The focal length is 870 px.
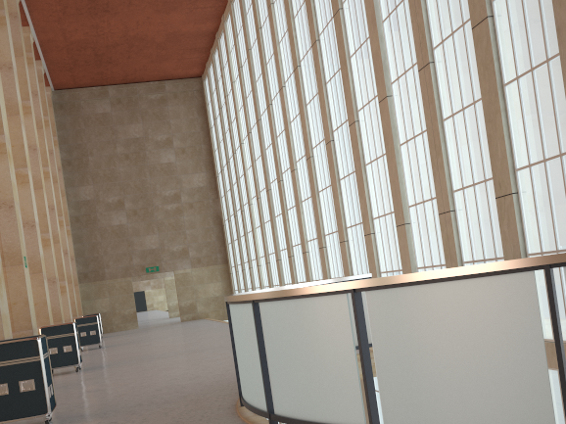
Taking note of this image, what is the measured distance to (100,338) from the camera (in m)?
39.6

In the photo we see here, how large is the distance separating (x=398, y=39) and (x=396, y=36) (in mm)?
154

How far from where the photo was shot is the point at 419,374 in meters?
8.42

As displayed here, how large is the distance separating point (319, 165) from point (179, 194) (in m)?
31.4

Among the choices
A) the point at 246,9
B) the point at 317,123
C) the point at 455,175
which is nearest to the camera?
the point at 455,175

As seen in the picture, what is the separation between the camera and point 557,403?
642 inches

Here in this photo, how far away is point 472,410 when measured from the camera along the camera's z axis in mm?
8013

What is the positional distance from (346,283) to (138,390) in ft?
34.5

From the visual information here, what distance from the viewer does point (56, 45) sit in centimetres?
5197

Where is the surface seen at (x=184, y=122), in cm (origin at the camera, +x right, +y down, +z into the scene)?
(-707, -637, 6354)

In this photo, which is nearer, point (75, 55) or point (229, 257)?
point (75, 55)

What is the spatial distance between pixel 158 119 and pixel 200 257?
33.7ft

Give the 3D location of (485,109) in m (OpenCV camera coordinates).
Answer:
(4.13, -2.09, 17.78)

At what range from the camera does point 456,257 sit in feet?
66.0

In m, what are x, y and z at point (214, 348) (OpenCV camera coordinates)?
(-2.25, 4.50, 28.50)

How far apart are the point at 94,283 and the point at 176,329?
13906mm

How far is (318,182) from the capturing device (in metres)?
33.3

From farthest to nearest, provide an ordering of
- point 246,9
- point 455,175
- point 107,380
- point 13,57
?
point 246,9, point 13,57, point 107,380, point 455,175

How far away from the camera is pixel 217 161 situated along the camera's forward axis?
62.1 metres

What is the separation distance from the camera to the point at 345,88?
2769 centimetres

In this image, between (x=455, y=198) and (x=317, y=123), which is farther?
(x=317, y=123)

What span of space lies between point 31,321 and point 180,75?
37.7 metres

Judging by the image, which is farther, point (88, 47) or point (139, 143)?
point (139, 143)
